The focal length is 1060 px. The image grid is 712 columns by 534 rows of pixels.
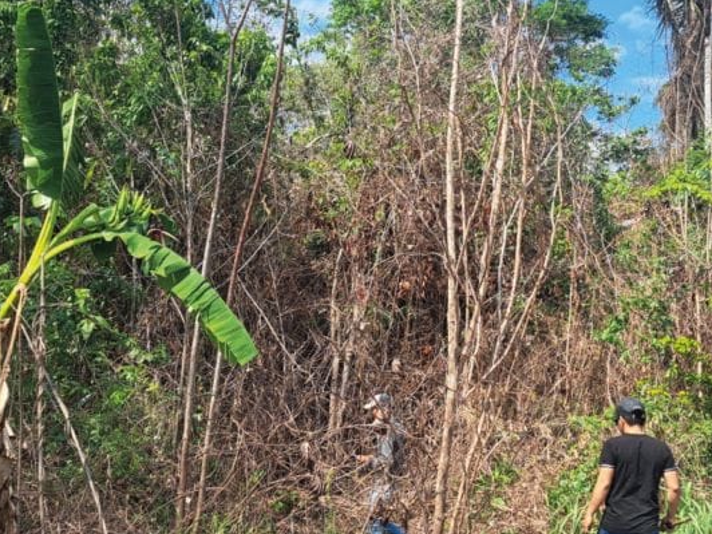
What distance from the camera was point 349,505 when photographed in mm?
7833

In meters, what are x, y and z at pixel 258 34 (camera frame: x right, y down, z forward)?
(-0.95, -2.30, 10.45)

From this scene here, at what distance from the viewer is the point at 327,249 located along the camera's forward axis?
1116cm

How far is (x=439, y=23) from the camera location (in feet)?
36.5

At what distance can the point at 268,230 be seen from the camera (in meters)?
10.6

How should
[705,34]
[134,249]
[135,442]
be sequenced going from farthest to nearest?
1. [705,34]
2. [135,442]
3. [134,249]

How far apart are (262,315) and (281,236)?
2683 millimetres

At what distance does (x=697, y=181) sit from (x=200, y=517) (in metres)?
5.04

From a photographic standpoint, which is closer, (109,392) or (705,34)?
(109,392)

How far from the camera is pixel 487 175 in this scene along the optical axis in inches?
276

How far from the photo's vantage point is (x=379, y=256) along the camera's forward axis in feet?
31.0

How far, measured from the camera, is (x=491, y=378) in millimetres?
6987

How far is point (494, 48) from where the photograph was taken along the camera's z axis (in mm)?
8373

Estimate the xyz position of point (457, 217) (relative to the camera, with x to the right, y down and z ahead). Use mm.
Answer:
(831, -406, 8623)

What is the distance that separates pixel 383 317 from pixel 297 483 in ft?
7.59

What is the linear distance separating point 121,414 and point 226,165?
2544mm

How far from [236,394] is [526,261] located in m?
3.76

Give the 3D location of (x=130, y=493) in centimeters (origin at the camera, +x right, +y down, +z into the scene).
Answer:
(-172, 173, 830)

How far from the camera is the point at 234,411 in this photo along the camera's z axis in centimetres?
854

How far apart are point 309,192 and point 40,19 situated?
581 centimetres

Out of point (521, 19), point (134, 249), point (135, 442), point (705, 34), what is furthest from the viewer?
point (705, 34)

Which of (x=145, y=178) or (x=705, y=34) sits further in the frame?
(x=705, y=34)

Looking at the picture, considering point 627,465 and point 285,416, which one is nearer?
point 627,465
